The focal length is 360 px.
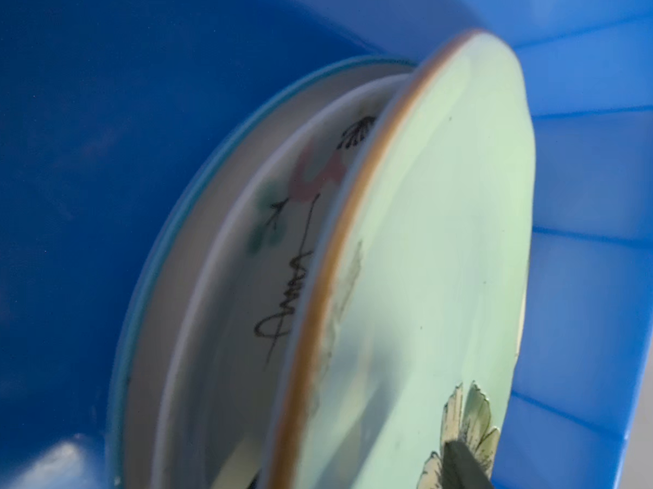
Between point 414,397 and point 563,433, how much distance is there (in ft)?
0.49

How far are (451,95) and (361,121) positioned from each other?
1.04 inches

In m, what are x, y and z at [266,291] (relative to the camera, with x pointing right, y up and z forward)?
(-0.015, -0.012, 0.100)

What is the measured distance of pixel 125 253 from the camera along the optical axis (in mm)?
97

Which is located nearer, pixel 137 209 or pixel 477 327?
pixel 137 209

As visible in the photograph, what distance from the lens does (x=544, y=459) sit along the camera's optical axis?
7.76 inches

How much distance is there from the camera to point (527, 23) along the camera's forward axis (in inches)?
4.23

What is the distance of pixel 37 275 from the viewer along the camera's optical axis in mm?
87

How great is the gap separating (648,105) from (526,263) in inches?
3.49

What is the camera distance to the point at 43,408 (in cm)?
9.1

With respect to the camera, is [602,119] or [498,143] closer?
[498,143]

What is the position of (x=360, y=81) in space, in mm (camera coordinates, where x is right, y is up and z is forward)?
(10, 41, 100)

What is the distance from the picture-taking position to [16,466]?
0.292 ft

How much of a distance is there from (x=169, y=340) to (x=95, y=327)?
2.7 centimetres

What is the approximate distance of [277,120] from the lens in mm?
91

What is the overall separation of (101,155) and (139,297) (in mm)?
33

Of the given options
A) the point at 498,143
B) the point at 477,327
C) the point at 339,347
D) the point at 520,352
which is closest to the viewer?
the point at 339,347

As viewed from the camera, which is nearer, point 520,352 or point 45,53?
point 45,53

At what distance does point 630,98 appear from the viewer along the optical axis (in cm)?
15.6

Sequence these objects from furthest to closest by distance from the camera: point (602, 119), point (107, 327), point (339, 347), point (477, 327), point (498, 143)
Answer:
point (602, 119), point (477, 327), point (498, 143), point (107, 327), point (339, 347)

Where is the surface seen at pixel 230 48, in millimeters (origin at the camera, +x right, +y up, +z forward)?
(-25, 50, 105)

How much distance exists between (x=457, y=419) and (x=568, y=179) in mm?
135

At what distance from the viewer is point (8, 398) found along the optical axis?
87 millimetres
